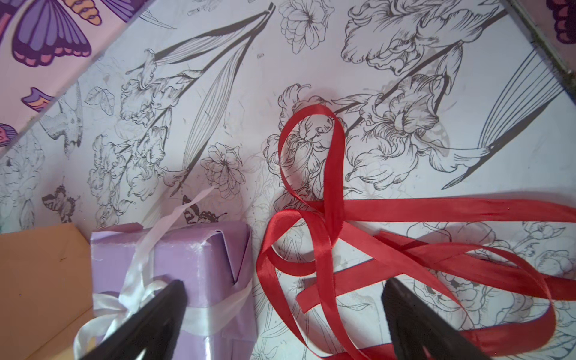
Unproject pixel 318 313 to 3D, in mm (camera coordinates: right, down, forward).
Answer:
(37, 131, 208)

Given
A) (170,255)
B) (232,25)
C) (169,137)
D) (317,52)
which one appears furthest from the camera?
(169,137)

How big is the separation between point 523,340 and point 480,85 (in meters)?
0.196

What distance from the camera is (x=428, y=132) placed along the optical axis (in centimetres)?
18.3

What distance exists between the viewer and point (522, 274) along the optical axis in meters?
0.161

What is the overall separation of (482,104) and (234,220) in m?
0.257

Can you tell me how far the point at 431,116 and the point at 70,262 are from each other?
44.3 cm

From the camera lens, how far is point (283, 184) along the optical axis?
0.222m

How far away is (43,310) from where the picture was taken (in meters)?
0.219

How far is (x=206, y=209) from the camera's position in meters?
0.250

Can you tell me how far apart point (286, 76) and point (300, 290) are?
217 millimetres

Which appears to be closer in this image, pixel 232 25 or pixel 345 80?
pixel 345 80

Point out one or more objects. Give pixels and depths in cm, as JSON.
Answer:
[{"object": "red ribbon", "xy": [330, 218], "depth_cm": 19.5}]

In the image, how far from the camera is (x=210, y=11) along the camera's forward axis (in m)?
0.254

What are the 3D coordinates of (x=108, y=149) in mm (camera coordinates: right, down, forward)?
(-259, -37, 300)

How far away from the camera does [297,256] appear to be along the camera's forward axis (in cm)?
21.6

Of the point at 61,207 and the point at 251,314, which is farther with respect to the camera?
the point at 61,207

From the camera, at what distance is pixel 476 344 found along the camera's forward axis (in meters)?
0.169
